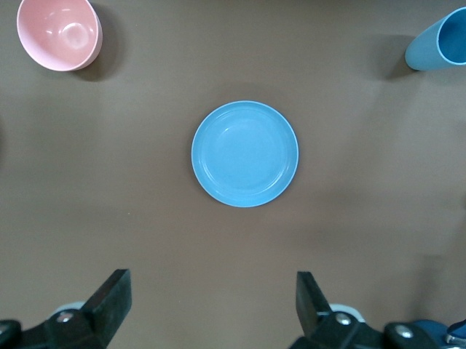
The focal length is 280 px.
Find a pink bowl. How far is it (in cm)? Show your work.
Pixel: (60, 33)
Edge pixels: (18, 35), (101, 35)
Size in the image = 101 - 18 = 83 px
Physical size ≈ 14.0 cm
Distance = focal length × physical size / size in the image = 280 × 14.0 / 83 = 47.2 cm
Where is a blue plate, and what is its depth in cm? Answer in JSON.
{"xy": [245, 153], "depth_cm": 54.0}
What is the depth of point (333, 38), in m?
0.504
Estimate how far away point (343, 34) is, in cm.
50.3
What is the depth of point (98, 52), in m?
0.495
